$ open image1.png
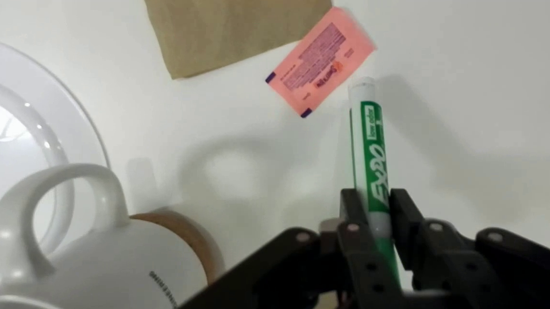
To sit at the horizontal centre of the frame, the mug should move right.
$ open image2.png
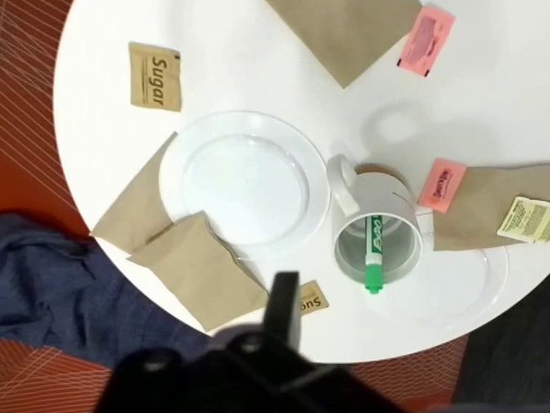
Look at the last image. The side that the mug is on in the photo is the right.
